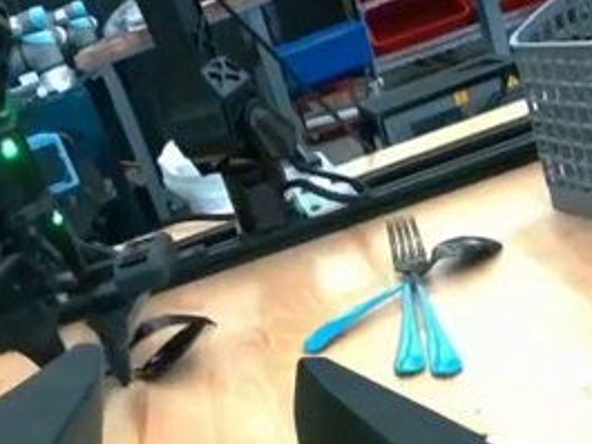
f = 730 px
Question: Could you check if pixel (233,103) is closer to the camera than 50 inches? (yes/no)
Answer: Yes

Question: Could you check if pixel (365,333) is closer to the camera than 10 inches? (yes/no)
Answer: No

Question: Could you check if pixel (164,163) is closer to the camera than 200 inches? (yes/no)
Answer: Yes

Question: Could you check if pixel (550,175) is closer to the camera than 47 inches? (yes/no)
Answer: Yes

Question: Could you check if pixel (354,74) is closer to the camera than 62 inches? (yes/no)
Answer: No

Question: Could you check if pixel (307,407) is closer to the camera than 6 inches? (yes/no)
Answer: Yes

